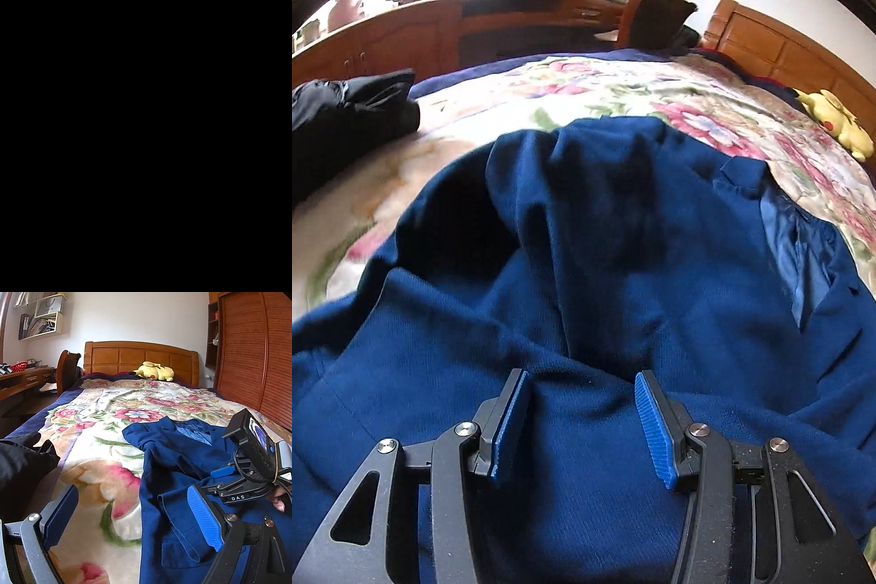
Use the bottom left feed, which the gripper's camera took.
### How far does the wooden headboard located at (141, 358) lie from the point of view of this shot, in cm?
159.0

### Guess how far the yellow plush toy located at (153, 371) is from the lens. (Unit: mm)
1473

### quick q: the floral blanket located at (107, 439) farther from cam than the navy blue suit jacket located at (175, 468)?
yes

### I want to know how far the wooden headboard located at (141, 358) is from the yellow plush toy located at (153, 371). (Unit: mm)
294

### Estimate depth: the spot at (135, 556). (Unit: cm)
14.5

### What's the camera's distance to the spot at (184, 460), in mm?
280

